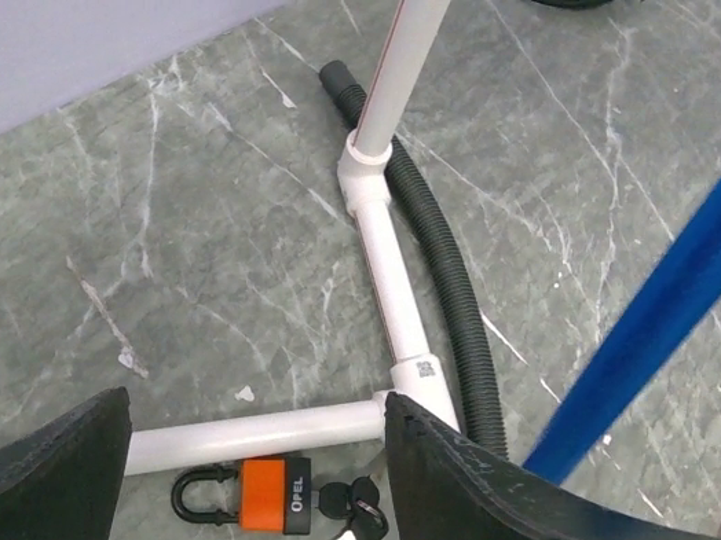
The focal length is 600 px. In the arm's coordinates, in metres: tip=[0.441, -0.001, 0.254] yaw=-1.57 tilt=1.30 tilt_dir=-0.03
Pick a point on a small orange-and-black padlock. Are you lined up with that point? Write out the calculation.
Small orange-and-black padlock: at (275, 507)
Going straight down, the gripper lands at: (230, 512)
Gap right in the image ≈ 0.026 m
Gap up in the image ≈ 0.002 m
Image right, in the arm's axes = (cos(yaw), sin(yaw)) = (cos(-1.57), sin(-1.57)) = (0.001, -1.000)
Image up, in the arm's axes = (-sin(yaw), cos(yaw)) = (1.000, 0.001)
Move = gap right × image right + gap up × image up = 0.026 × (0.001, -1.000) + 0.002 × (1.000, 0.001) = (0.002, -0.026) m
New position = tip + move = (0.441, -0.001) + (0.002, -0.026) = (0.443, -0.027) m
Length of the move = √(0.002² + (-0.026)²) = 0.026 m
Lined up (within 0.02 m)? 0.026 ≥ 0.02, so no
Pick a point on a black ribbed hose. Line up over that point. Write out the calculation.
Black ribbed hose: at (413, 195)
Going straight down, the gripper lands at: (230, 512)
Gap right in the image ≈ 0.127 m
Gap up in the image ≈ 0.232 m
Image right, in the arm's axes = (cos(yaw), sin(yaw)) = (cos(-1.57), sin(-1.57)) = (0.001, -1.000)
Image up, in the arm's axes = (-sin(yaw), cos(yaw)) = (1.000, 0.001)
Move = gap right × image right + gap up × image up = 0.127 × (0.001, -1.000) + 0.232 × (1.000, 0.001) = (0.232, -0.127) m
New position = tip + move = (0.441, -0.001) + (0.232, -0.127) = (0.673, -0.128) m
Length of the move = √(0.232² + (-0.127)²) = 0.264 m
Lined up before moving (within 0.02 m)? 0.264 ≥ 0.02, so no
